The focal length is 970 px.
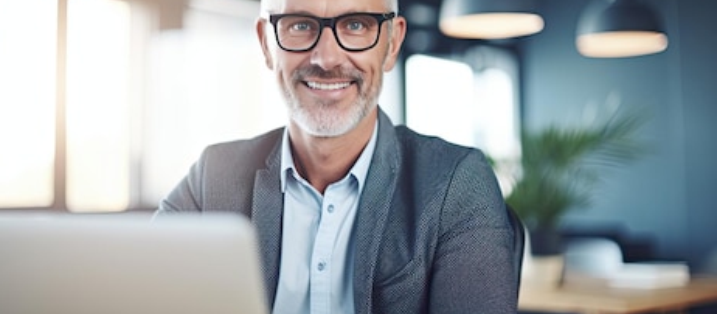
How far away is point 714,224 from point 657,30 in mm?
2672

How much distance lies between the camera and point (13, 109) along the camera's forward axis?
5464 millimetres

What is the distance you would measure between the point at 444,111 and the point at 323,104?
670 cm

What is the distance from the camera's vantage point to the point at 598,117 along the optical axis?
7.65m

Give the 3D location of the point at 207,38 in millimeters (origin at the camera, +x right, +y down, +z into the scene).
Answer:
(-1043, -819, 6679)

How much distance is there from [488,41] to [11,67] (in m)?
4.15

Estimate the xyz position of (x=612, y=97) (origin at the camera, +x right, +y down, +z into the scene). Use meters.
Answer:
(2.00, -0.47, 7.67)

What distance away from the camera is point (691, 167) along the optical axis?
7.35m

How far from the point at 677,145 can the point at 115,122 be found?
4164 millimetres

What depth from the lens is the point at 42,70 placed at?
5.65m

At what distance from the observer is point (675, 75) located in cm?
740

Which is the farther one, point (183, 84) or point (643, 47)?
point (183, 84)

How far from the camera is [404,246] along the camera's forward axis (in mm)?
1675

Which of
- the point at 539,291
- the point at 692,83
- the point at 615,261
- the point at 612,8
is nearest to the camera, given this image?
the point at 539,291

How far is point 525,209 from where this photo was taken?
4557mm

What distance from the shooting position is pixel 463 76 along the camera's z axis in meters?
8.35

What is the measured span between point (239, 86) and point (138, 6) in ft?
3.16

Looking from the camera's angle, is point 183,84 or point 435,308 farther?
point 183,84

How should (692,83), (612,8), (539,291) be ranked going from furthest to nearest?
(692,83)
(612,8)
(539,291)

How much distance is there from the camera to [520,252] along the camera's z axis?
178cm

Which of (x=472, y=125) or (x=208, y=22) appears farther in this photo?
(x=472, y=125)

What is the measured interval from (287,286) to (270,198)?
0.59ft

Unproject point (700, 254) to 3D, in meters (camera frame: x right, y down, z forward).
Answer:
(2.54, 0.72, 7.25)
